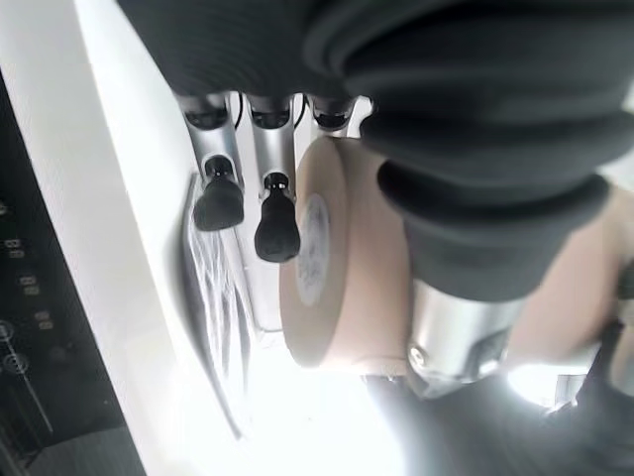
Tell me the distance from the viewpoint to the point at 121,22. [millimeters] I'd estimate 198 millimeters.
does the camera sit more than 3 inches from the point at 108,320 Yes.
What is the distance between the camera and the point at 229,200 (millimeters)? 111 millimeters.
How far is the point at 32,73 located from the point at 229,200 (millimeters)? approx 125 millimeters
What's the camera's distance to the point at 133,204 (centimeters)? The point at 133,204 sits about 16.8 centimeters away.
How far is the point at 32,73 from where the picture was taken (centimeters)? About 14.2 centimeters from the camera.
